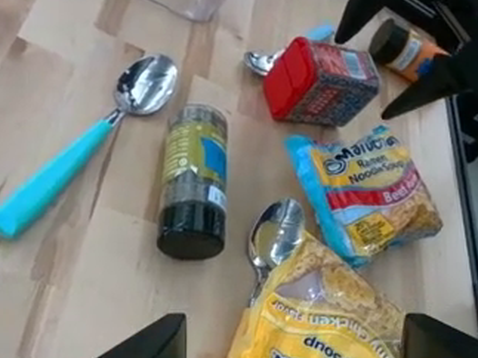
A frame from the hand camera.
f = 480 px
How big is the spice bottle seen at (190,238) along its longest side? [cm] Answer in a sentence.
At full length, the spice bottle seen at (190,238) measures close to 11.0 centimetres.
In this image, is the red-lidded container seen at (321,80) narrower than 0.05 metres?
No
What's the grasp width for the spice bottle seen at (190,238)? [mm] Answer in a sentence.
To grasp the spice bottle seen at (190,238), the gripper must open about 41 millimetres.
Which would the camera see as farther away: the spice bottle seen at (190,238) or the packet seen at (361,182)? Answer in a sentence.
Comparing the spice bottle seen at (190,238) with the packet seen at (361,182), the object at greater depth is the packet.
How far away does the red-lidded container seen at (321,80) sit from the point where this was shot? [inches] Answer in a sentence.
From where the picture was taken, the red-lidded container seen at (321,80) is about 15.6 inches away.
